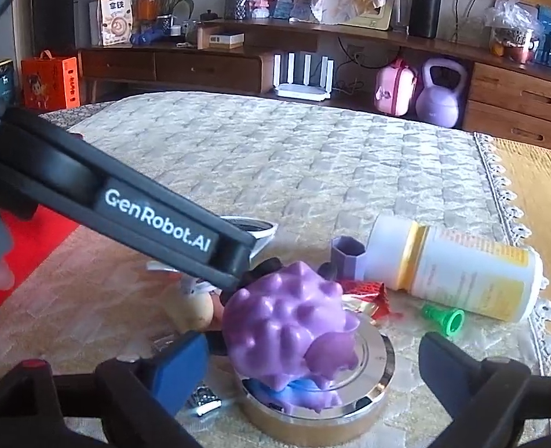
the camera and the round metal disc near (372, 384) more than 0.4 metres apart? no
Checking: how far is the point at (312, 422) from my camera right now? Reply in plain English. Looking through the camera, the point at (312, 422) is about 0.165 metres away.
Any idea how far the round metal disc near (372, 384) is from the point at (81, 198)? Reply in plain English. The distance from the round metal disc near (372, 384) to the point at (81, 198) is 0.140 metres.
